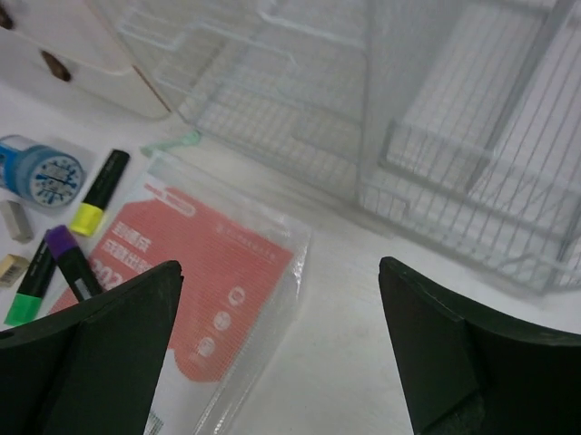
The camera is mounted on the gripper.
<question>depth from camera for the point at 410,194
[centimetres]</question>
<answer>35.1 centimetres.</answer>
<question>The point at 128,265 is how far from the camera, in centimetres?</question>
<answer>37.6 centimetres.</answer>
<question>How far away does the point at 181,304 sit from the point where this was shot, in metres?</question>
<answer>0.351 metres.</answer>
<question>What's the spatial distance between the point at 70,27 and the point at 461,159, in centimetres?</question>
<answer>38.1 centimetres.</answer>
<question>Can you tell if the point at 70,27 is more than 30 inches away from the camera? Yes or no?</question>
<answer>No.</answer>
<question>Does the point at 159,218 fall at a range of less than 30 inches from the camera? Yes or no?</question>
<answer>Yes.</answer>
